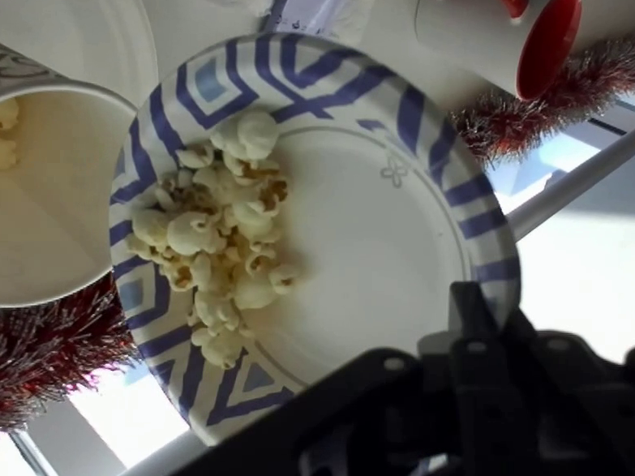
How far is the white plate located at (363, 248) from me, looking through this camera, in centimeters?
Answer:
Roughly 19.7 centimeters from the viewpoint.
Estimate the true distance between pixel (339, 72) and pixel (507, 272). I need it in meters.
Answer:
About 0.066 meters apart.
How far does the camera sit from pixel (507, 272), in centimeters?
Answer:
Close to 14.6 centimeters.
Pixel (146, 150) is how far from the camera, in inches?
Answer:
7.8 inches from the camera.
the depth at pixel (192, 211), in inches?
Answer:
Looks like 8.2 inches.
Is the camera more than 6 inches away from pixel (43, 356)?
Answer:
yes
